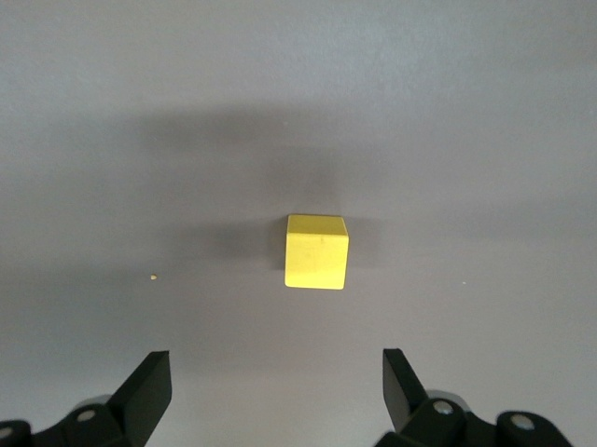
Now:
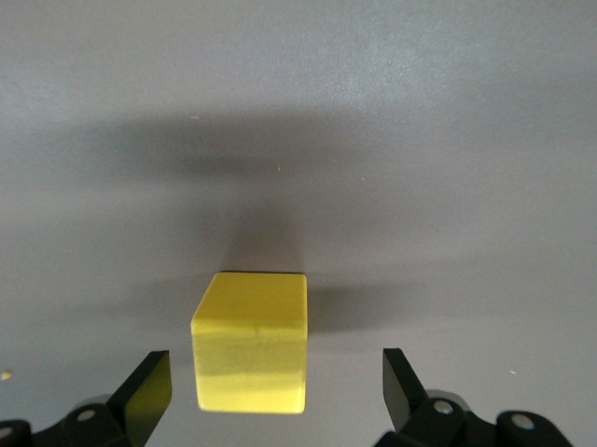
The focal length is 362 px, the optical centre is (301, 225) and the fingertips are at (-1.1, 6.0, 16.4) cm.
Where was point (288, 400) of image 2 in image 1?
[335, 281]
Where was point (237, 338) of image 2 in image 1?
[311, 243]
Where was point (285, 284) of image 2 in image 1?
[332, 221]
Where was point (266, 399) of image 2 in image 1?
[323, 280]
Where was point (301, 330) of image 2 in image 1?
[346, 239]
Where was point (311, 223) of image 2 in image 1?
[348, 186]
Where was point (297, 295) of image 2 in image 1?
[340, 225]
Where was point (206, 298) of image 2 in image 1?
[290, 225]
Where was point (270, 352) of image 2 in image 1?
[328, 252]
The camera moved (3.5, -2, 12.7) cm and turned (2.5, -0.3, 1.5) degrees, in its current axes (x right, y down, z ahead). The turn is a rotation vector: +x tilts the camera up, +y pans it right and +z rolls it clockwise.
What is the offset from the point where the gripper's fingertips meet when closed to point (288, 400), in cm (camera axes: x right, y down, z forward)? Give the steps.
Same point in image 1: (335, 281)
Lens distortion: small
Without the rotation = (335, 281) rotated by (-2.5, 0.3, -1.5) degrees = (339, 296)
Parallax in y = 296 - 400 = -104 px
Pixels from centre = 296 - 225 = 71 px
Depth = (focal length * move down - pixels from centre * move ahead) / parallax = (362 * (-2) - 71 * 12.7) / (-104) = (-724 - 901.7) / (-104) = -1625.7 / (-104) = 15.6 cm
Right of the camera = (x - centre x) * depth / focal length = (288 - 301) * 15.6 / 362 = -0.6 cm
Down from the camera = (y - centre y) * depth / focal length = (400 - 225) * 15.6 / 362 = 7.5 cm
Offset = (right, down, depth) - fingertips = (-0.6, 7.5, 15.6) - (-1.1, 6.0, 16.4) = (0.5, 1.5, -0.8) cm
Would the fingertips close on that exact spot? maybe
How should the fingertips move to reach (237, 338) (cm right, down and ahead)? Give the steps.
Same point in image 1: (311, 243)
Lens distortion: small
Without the rotation = (311, 243) rotated by (-2.5, 0.3, -1.5) degrees = (314, 259)
Parallax in y = 259 - 338 = -79 px
Pixels from centre = 259 - 225 = 34 px
Depth = (focal length * move down - pixels from centre * move ahead) / parallax = (362 * (-2) - 34 * 12.7) / (-79) = (-724 - 431.8) / (-79) = -1155.8 / (-79) = 14.6 cm
Right of the camera = (x - centre x) * depth / focal length = (237 - 301) * 14.6 / 362 = -2.6 cm
Down from the camera = (y - centre y) * depth / focal length = (338 - 225) * 14.6 / 362 = 4.6 cm
Offset = (right, down, depth) - fingertips = (-2.6, 4.6, 14.6) - (-1.1, 6.0, 16.4) = (-1.5, -1.4, -1.8) cm
Would the fingertips close on that exact spot? maybe
